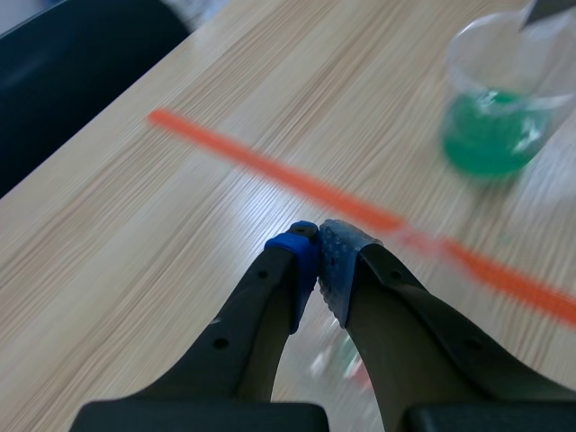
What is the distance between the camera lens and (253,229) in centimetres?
29.7

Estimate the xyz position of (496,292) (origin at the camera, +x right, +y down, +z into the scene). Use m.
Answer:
(0.140, 0.048, 0.239)

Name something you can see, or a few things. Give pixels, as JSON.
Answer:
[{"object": "green beaker", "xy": [497, 108]}]

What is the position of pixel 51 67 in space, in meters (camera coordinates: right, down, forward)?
(-0.272, -0.178, 0.399)

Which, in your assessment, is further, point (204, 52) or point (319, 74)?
point (204, 52)

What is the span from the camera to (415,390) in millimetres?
70

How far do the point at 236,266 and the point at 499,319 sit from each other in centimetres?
19.0

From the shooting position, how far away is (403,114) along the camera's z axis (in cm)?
33.1

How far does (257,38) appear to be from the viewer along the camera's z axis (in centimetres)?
43.2

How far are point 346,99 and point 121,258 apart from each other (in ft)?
0.851

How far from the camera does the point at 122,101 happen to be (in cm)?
41.2

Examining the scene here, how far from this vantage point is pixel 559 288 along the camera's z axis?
0.233 meters

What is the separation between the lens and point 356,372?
22.9 centimetres

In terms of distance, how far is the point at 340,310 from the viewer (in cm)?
10.8

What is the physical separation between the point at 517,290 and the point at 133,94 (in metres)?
0.432

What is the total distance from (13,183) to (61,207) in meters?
0.095

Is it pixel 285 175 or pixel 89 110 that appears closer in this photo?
pixel 285 175

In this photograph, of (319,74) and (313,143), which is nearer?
(313,143)
